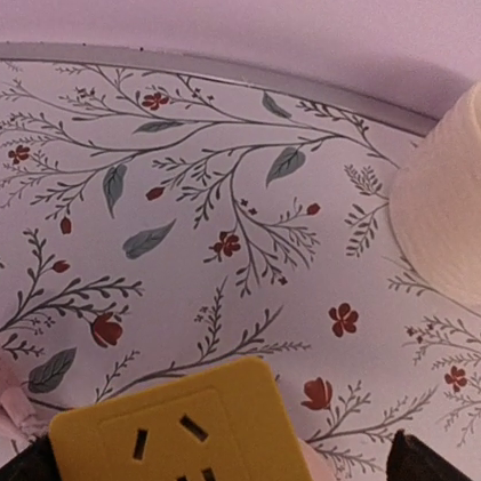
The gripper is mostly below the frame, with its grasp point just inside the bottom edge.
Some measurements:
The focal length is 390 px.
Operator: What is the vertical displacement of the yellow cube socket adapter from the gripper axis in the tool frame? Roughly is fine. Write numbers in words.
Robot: up ten millimetres
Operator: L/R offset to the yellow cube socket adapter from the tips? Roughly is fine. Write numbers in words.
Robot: left nine millimetres
